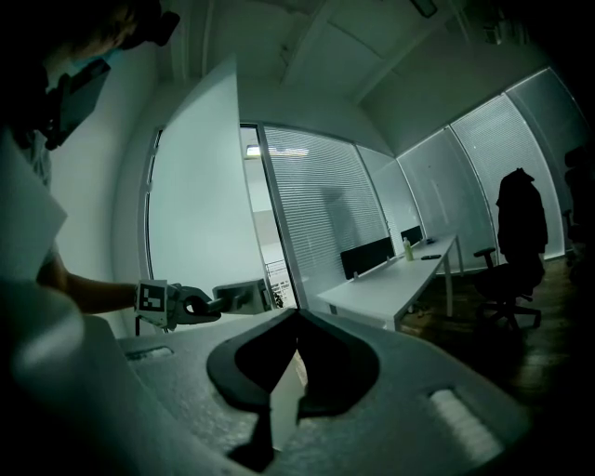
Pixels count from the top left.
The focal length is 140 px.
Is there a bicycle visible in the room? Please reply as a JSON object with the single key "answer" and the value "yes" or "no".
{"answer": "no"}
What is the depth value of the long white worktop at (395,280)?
77 cm
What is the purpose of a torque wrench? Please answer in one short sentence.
A torque wrench tightens fasteners to a specified torque.
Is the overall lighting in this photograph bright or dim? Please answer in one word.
Dim
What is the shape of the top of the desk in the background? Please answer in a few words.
A long rectangle
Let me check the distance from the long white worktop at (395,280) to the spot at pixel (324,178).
103 cm
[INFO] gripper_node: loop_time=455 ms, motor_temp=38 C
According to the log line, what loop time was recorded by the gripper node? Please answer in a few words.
455 ms
